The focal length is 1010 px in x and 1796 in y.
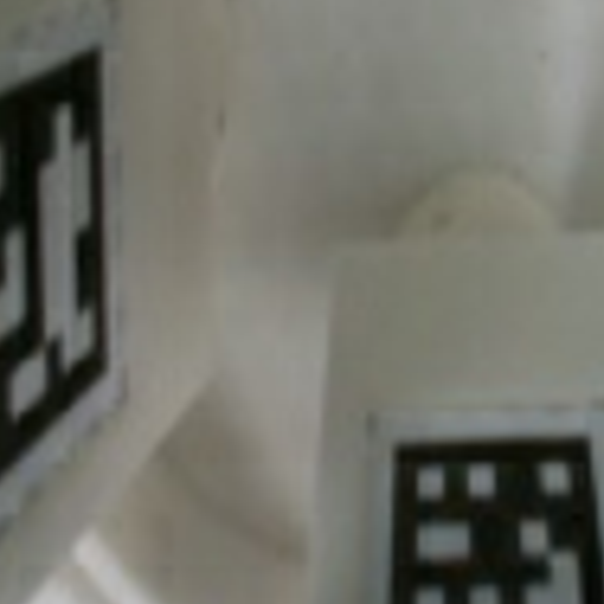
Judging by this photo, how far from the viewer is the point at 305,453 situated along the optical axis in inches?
6.24

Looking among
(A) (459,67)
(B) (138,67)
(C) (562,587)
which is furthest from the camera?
(A) (459,67)

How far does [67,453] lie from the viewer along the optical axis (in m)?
0.113

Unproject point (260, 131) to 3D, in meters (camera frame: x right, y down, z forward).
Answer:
(-0.006, -0.014, 0.152)

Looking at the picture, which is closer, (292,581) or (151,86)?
(151,86)

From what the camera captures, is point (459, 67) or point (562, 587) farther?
point (459, 67)

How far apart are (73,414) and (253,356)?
0.156 feet

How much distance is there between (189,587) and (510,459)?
74 mm

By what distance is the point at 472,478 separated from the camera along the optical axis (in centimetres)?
8.5

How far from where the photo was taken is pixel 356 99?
14.9 cm

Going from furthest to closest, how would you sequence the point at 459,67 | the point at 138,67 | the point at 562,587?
the point at 459,67 → the point at 138,67 → the point at 562,587

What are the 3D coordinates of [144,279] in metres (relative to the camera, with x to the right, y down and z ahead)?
(-0.019, -0.002, 0.127)

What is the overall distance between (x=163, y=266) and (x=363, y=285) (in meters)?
0.039

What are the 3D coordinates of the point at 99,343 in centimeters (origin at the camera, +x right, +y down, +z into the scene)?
(-2.2, 0.3, 11.8)

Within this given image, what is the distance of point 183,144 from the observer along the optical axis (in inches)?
5.36

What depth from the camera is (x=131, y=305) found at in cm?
12.4

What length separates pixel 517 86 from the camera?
144 millimetres

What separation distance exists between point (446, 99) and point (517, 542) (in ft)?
0.236

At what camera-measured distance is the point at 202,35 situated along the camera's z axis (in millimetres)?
141

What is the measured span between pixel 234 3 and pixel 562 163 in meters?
0.050

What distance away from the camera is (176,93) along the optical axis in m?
0.134

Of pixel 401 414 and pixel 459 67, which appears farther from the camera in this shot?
pixel 459 67

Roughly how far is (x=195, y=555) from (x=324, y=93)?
42 mm
